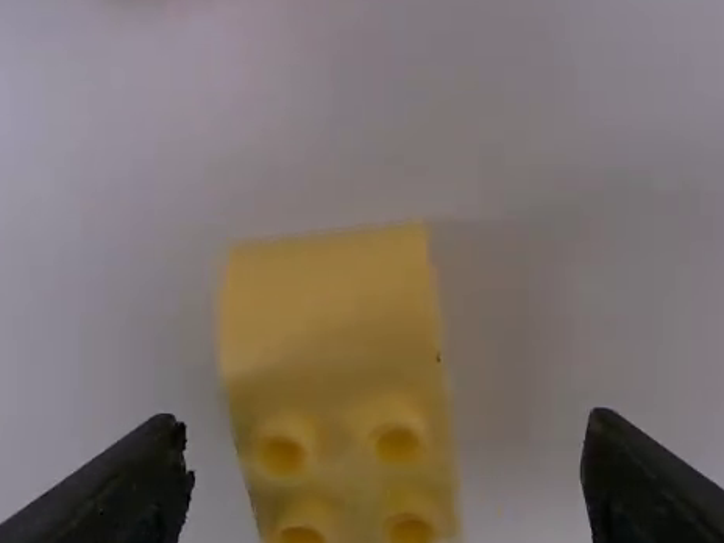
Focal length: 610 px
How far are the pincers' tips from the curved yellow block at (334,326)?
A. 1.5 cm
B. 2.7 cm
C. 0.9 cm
B
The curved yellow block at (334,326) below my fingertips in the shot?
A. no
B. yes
A
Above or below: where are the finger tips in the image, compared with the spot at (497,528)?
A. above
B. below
A
